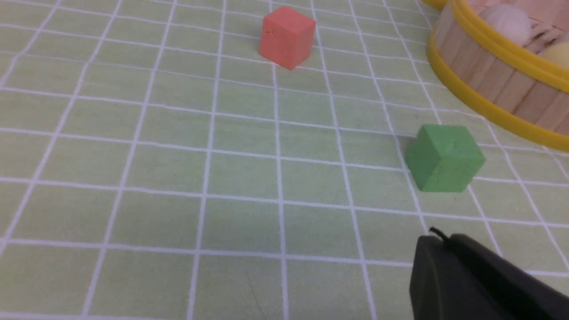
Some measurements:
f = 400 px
| depth to point x=245, y=113 | 315 mm. |
| the basket wall near x=498, y=84 z distance from camera | 349 mm. |
| deeper object, point x=85, y=124 vs point x=439, y=34 | Point x=439, y=34. |
| distance from camera to point x=229, y=18 | 416 mm. |
| which farther point x=1, y=149 or point x=86, y=44 | Point x=86, y=44. |
| point x=263, y=40 distance to camera | 366 mm. |
